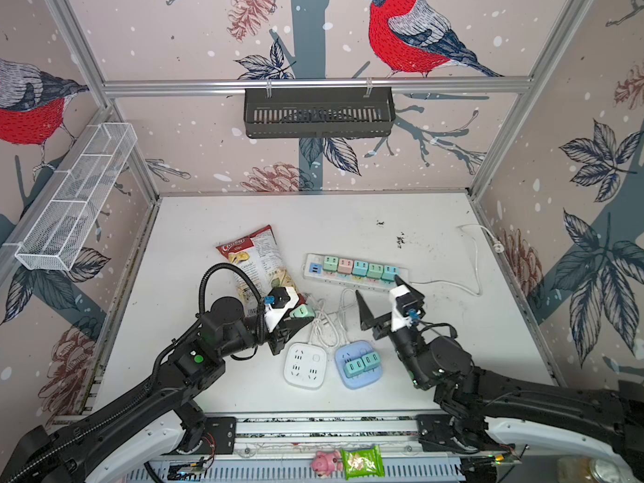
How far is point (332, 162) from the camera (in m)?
1.192
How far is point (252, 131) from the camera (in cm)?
93.0
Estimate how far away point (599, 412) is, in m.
0.468
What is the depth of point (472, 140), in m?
1.101
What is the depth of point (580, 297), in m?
0.799
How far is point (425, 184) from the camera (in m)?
1.254
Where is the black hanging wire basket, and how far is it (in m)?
(270, 113), 0.956 m
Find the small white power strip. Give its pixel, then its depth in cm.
(341, 223), 113.3 cm
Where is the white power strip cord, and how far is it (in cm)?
(499, 247), 110.4 cm
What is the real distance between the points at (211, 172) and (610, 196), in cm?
109.9
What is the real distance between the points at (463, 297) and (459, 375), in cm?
47.9
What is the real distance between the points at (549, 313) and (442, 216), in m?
0.411
